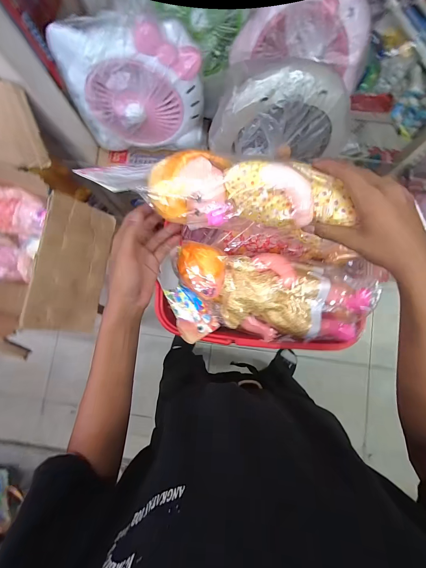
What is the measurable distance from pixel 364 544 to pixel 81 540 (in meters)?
0.256

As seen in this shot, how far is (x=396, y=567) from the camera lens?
0.764ft

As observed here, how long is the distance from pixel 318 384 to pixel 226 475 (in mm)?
1146

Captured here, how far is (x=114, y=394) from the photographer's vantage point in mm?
342

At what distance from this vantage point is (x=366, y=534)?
0.254 m

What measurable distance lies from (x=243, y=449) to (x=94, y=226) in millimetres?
513

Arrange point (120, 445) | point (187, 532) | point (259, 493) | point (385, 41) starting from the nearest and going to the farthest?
point (187, 532) < point (259, 493) < point (120, 445) < point (385, 41)

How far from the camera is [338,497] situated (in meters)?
0.277

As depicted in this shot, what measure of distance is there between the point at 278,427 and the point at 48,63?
68.6 centimetres

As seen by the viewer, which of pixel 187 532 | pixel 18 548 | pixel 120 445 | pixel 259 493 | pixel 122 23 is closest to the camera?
pixel 18 548

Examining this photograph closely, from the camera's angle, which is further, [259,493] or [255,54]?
[255,54]

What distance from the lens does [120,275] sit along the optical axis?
321 mm

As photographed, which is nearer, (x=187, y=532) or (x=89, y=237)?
(x=187, y=532)

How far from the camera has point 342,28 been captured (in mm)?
471

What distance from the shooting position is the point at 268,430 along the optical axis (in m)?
0.323

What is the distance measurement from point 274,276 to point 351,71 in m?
0.437

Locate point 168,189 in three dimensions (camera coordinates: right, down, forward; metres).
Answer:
(-0.048, -0.101, 0.287)

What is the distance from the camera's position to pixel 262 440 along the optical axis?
31.9 centimetres

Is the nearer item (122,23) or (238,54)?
(122,23)

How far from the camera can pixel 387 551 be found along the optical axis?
0.791 ft

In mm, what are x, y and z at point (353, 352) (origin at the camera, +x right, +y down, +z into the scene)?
(639, 309, 1212)

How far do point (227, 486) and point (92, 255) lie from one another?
498 mm

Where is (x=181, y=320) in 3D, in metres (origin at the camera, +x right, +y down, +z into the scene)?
(-0.057, 0.066, 0.481)
